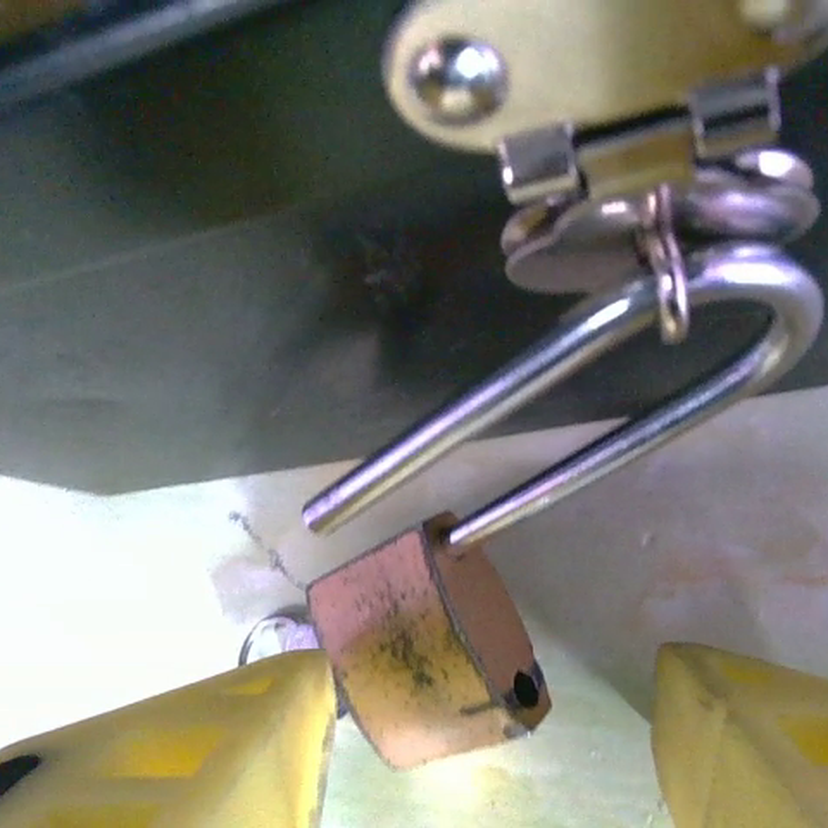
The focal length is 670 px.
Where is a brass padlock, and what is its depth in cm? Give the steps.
Pixel: (426, 656)
Edges: (379, 546), (473, 749)
Span in pixels = sqrt((473 - 379)^2 + (749 - 546)^2) = 224 px
Actual span ≈ 2.8 cm
Distance = focal length * actual span / span in pixels = 670 * 2.8 / 224 = 8.4 cm
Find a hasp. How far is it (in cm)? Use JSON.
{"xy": [633, 147], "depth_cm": 4.1}
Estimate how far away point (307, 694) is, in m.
0.082
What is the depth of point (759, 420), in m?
0.100
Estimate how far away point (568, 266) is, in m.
0.051
